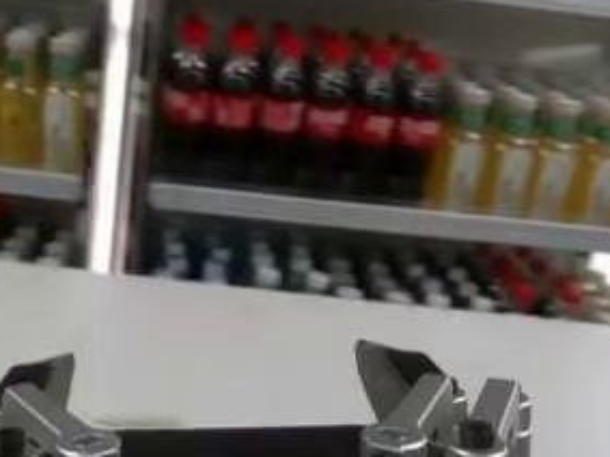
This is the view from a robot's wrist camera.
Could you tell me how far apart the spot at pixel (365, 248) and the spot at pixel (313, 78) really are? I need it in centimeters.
about 37.3 centimeters

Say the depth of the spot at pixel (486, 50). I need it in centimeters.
about 134.4 centimeters

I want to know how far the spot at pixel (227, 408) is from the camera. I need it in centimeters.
about 41.1 centimeters

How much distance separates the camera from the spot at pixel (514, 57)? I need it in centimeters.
about 137.6 centimeters

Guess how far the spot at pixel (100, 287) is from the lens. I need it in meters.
about 0.526 meters

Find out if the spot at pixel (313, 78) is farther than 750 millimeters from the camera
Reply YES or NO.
YES

